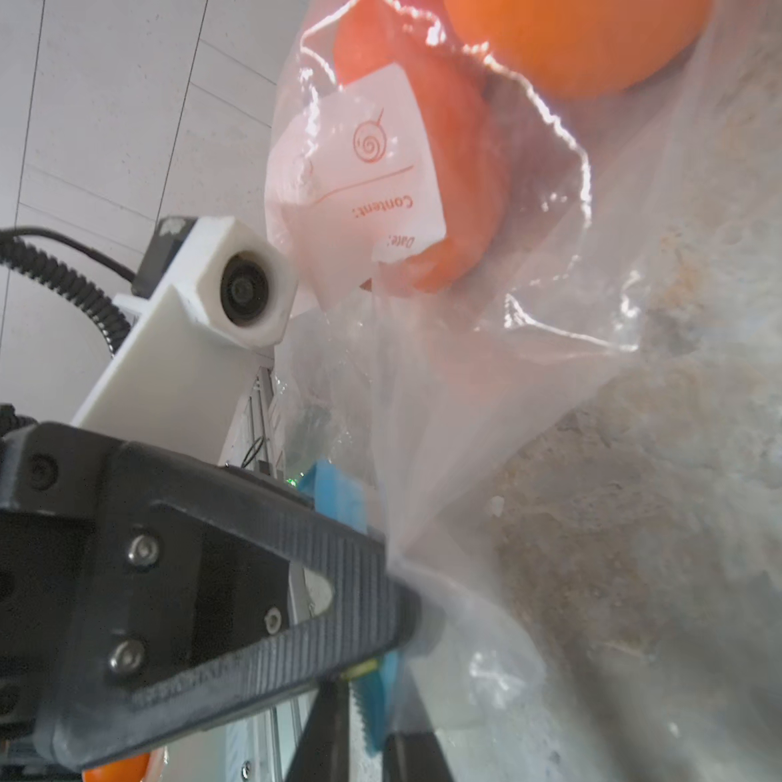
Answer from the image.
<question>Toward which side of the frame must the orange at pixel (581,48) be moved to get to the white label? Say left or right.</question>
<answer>left</answer>
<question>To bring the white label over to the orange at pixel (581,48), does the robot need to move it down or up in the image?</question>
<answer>up</answer>
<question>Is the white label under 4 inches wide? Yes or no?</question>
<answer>Yes</answer>
